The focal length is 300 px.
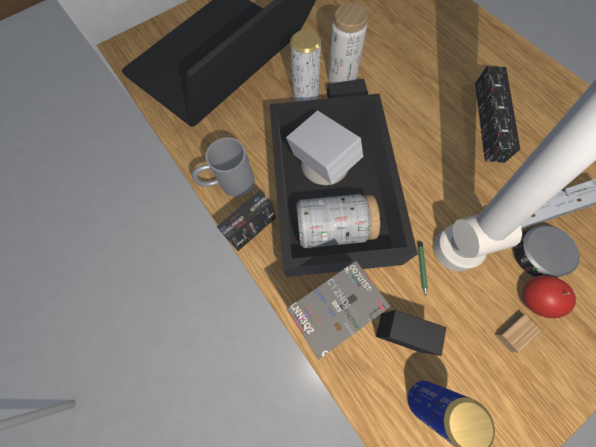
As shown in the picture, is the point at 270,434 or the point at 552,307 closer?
the point at 552,307

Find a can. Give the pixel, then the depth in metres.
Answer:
(451,415), 0.327 metres

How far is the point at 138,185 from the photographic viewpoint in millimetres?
1452

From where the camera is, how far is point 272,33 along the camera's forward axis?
555 millimetres

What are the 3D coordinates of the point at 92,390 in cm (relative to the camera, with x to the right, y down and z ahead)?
(-78.5, 63.7, 115.8)

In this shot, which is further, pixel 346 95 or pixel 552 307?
pixel 346 95

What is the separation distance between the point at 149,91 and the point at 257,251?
0.43 meters

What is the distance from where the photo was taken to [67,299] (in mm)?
1279

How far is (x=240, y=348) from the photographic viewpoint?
3.921 ft

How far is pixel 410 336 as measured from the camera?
1.318 feet

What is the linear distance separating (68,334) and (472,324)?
1.45m

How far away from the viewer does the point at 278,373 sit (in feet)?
3.81

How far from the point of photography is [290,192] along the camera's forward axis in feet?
1.86

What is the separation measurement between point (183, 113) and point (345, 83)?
33.6 centimetres

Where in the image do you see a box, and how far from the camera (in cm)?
(496, 115), 56.1 cm

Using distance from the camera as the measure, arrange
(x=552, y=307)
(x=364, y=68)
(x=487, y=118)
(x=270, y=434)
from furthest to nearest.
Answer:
(x=270, y=434)
(x=364, y=68)
(x=487, y=118)
(x=552, y=307)

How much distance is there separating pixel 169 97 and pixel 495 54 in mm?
716

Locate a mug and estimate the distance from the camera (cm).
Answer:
[225,160], 55.7 cm

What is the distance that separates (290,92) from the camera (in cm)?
65.1

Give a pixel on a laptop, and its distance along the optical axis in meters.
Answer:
[223,62], 0.474 meters

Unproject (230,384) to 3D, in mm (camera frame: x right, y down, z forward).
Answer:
(-256, 609, 1153)
